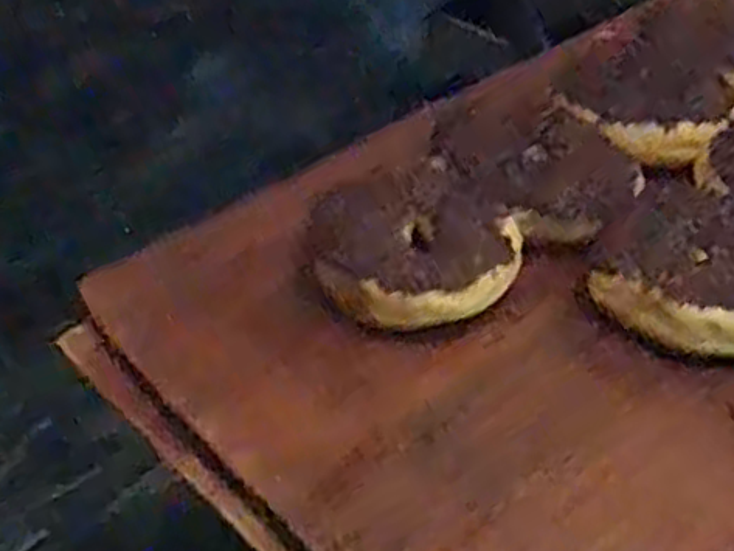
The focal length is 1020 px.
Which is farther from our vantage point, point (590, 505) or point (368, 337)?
point (368, 337)

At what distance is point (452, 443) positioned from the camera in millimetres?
413

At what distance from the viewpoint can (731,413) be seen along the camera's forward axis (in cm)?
42.6

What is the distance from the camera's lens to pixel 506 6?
1.168m

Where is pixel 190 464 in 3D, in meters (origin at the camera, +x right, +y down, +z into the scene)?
(-0.070, 0.074, 0.406)

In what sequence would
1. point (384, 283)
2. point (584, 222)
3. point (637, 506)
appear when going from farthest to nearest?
point (584, 222) → point (384, 283) → point (637, 506)

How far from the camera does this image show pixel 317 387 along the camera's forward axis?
0.429m

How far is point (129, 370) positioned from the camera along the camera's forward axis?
0.441 meters

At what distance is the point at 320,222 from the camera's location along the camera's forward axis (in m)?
0.484

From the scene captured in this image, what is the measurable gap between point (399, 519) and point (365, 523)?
0.013 m

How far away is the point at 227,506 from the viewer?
0.391m

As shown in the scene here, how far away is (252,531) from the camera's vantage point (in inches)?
15.18

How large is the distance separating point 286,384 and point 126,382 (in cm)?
6.9

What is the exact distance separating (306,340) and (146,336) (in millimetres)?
72

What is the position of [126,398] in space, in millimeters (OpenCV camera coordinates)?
(-102, 52, 436)

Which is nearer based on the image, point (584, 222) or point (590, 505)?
point (590, 505)

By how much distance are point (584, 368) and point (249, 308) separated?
0.149 metres

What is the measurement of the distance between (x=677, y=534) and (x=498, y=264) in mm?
131

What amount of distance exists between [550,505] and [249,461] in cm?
11.7

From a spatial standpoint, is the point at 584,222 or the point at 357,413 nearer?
the point at 357,413

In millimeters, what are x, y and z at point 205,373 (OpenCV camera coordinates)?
(-68, 41, 435)

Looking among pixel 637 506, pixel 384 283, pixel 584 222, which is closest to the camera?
pixel 637 506

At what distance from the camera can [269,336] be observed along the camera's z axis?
0.445 meters
